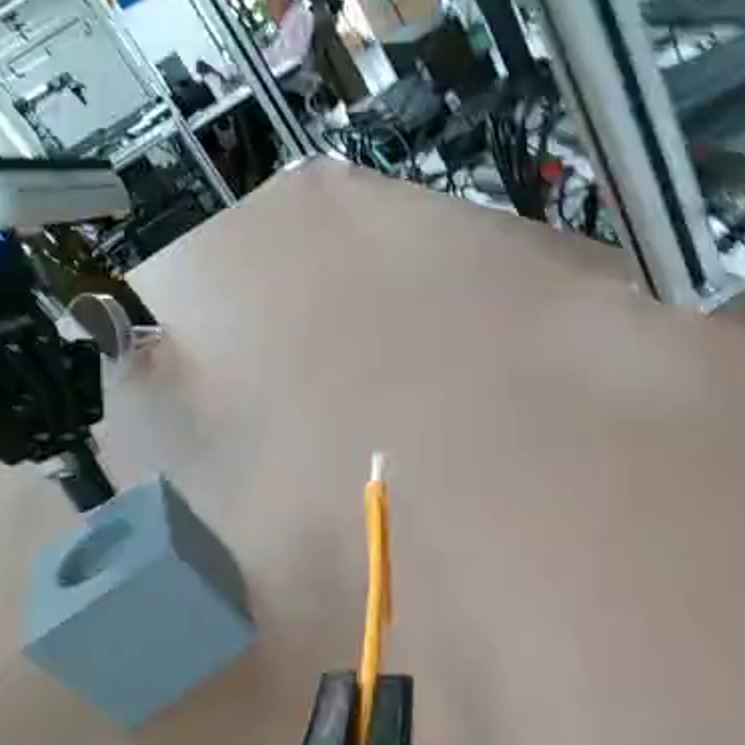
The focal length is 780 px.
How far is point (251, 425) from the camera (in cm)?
64.6
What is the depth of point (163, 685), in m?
0.41
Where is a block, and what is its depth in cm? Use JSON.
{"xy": [139, 597], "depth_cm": 38.0}
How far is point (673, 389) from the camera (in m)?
0.42
